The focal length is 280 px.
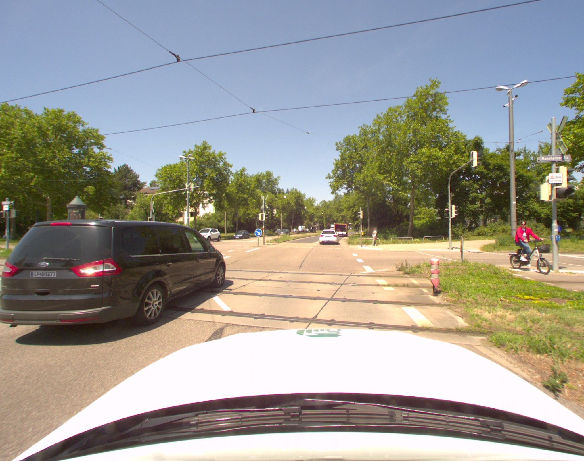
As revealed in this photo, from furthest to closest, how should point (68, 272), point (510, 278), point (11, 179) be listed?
point (11, 179) → point (510, 278) → point (68, 272)

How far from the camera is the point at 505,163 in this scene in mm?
25346

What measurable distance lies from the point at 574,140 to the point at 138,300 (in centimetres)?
2649

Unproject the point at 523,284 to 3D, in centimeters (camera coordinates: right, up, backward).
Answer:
(603, -139, -679)

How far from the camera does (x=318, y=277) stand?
8582 mm

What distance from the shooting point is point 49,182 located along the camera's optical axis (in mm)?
33107

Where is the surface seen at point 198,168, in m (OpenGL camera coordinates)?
(-13.44, 9.00, -42.08)

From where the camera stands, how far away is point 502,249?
17.3 meters

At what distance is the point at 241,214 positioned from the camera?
67.8 metres

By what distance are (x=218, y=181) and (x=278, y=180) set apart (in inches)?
1168

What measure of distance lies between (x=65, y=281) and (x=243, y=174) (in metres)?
51.3

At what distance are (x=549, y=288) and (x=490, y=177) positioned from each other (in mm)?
31419

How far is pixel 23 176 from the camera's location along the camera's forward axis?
3364cm

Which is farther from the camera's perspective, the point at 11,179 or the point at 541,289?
the point at 11,179

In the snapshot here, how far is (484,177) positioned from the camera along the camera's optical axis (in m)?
29.5

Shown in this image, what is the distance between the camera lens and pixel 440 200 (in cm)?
2976

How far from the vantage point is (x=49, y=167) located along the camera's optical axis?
3264cm

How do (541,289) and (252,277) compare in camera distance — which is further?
(252,277)

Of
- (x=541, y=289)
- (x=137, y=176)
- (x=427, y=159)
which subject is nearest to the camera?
(x=541, y=289)

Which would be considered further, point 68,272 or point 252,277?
point 252,277

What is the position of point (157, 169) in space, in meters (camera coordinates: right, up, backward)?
(-18.54, 8.48, -40.50)

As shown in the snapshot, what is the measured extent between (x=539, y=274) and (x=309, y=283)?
24.1 ft

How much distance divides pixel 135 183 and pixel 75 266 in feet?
246
